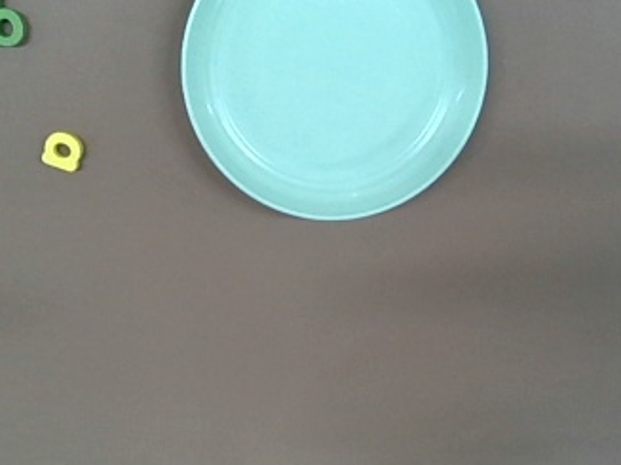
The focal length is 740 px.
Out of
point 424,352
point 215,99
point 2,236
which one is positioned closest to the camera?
point 215,99

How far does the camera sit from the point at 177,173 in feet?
1.696

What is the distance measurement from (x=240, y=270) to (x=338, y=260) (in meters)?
0.073

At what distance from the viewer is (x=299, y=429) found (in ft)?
1.927

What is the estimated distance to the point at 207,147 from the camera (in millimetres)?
484

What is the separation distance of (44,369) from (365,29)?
1.142 ft

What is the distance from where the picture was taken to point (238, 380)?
57.1 centimetres

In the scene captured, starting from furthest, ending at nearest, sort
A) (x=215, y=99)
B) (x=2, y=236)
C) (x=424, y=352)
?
1. (x=424, y=352)
2. (x=2, y=236)
3. (x=215, y=99)

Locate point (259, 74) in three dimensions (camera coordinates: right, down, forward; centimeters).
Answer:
(-3.5, -10.5, 49.3)

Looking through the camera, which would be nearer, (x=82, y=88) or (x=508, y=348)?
(x=82, y=88)

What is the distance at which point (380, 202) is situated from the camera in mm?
510

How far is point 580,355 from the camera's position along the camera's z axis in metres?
0.577

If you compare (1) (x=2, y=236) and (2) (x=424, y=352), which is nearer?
(1) (x=2, y=236)

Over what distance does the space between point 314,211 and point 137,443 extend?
24.4 cm

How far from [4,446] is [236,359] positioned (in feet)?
0.667

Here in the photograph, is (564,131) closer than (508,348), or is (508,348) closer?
(564,131)

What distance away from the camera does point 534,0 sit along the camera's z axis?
49.1 centimetres

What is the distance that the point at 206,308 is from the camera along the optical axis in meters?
0.550

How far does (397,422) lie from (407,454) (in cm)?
3.2

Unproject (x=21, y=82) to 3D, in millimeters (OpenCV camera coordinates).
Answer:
(-195, -101, 492)

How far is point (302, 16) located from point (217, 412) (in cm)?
30.9

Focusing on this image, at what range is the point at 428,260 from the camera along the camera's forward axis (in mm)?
546

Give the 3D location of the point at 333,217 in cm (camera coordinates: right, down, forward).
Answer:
(1.5, -1.0, 50.6)
